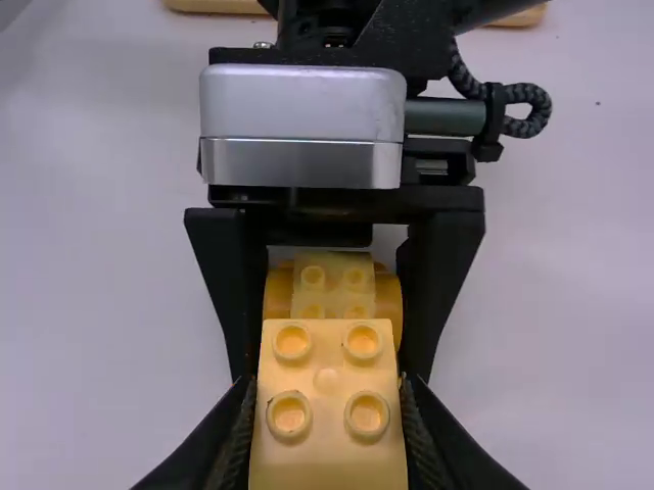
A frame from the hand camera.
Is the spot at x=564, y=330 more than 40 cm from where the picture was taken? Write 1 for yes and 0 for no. 0
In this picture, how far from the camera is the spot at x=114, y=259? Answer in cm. 20.4 cm
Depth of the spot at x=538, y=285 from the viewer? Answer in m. 0.207 m
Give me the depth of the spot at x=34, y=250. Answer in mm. 205 mm
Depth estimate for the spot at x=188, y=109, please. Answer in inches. 11.1 in
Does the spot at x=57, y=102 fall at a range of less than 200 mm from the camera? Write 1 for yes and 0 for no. 0
